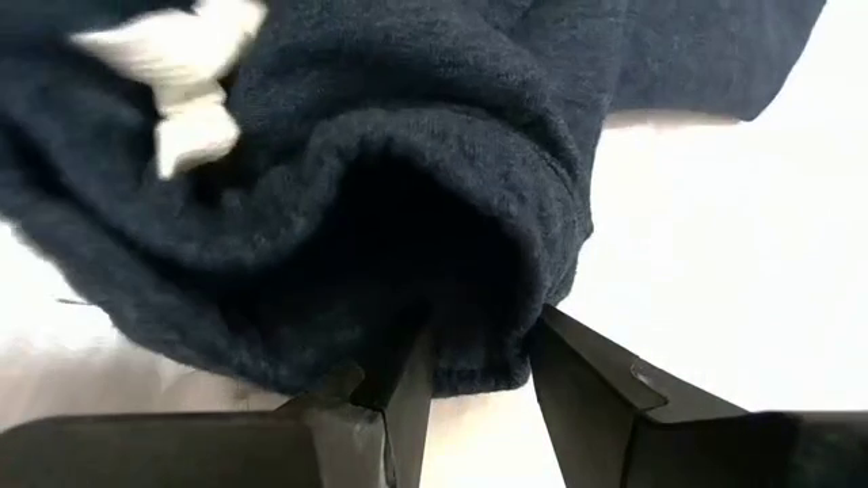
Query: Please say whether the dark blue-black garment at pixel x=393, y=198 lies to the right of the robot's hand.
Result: no
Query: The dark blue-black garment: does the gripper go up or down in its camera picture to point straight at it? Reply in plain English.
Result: Up, in the camera frame.
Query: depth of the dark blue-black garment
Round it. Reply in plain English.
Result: It's roughly 10 centimeters from the lens.
